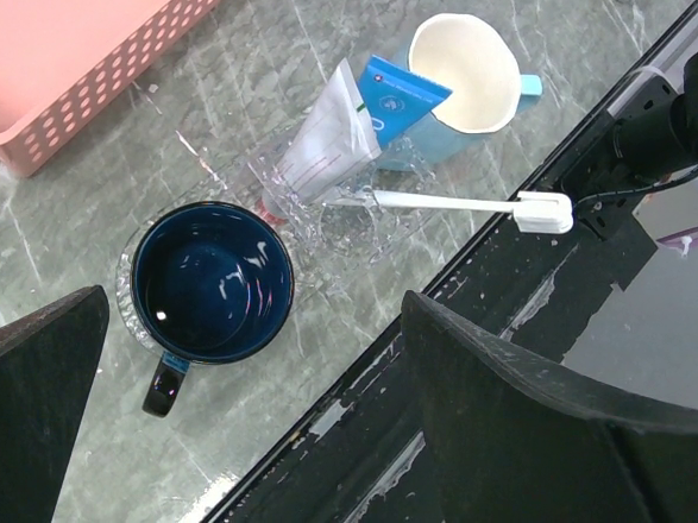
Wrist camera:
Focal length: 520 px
- Within the frame, could more equal-width items be lined up side by side to the left of the dark blue mug than to its right?
= no
- To slide the dark blue mug to the nearest side edge of the photo, which way should it move, right or left?
= left
- If the photo were rotated 90 degrees clockwise, which would be further right: the dark blue mug or the blue tube?
= the blue tube
